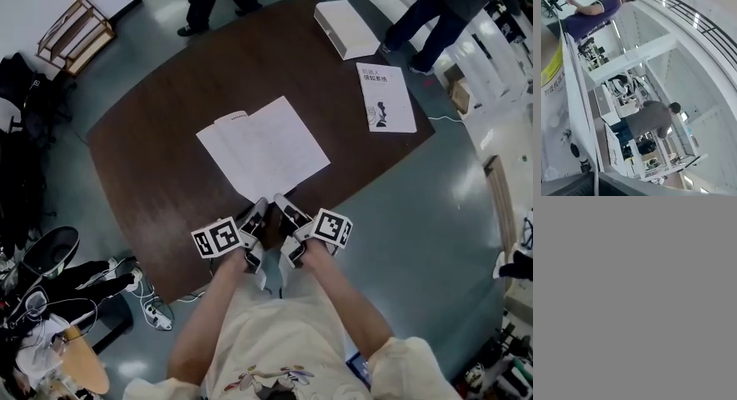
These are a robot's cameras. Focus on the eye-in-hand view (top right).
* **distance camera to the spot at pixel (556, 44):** 447 millimeters.
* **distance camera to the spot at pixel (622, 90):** 2346 millimeters.
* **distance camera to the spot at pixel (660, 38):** 2521 millimeters.
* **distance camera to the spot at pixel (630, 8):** 3620 millimeters.
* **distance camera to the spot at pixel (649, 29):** 3554 millimeters.
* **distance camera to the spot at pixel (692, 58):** 2325 millimeters.
